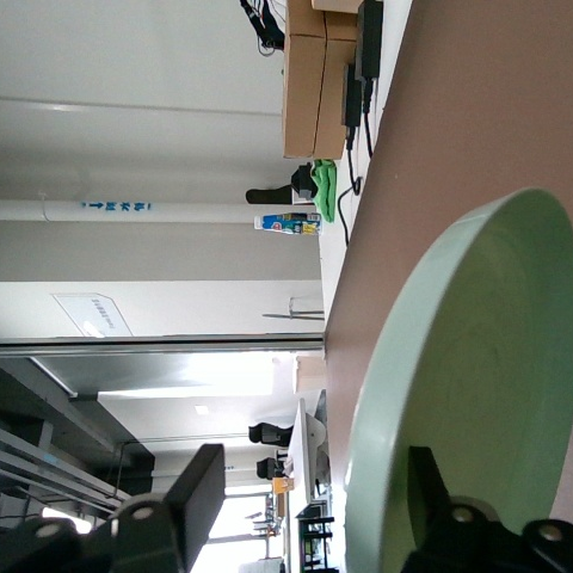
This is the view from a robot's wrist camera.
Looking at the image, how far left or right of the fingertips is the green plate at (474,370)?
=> Right 6.2 cm.
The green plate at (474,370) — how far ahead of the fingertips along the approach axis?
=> 2.1 cm.
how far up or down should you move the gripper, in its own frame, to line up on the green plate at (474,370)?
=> Up 2.9 cm.
